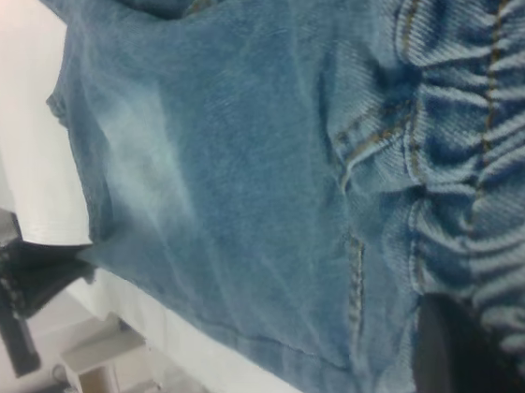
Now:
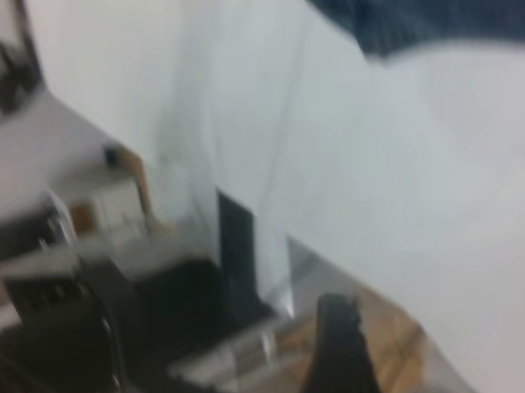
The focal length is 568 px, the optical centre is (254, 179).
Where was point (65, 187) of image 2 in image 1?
[78, 356]
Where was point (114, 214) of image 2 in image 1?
[127, 383]
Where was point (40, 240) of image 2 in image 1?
out of view
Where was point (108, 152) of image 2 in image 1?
hidden
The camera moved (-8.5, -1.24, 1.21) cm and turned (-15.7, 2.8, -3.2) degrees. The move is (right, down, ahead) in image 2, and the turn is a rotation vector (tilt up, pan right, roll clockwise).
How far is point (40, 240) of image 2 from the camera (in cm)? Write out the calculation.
Match in image 1: out of view, so can't triangulate
Estimated depth ≈ 334.4 cm
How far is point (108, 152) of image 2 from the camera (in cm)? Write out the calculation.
Match in image 1: hidden, so can't triangulate
Estimated depth ≈ 327.8 cm
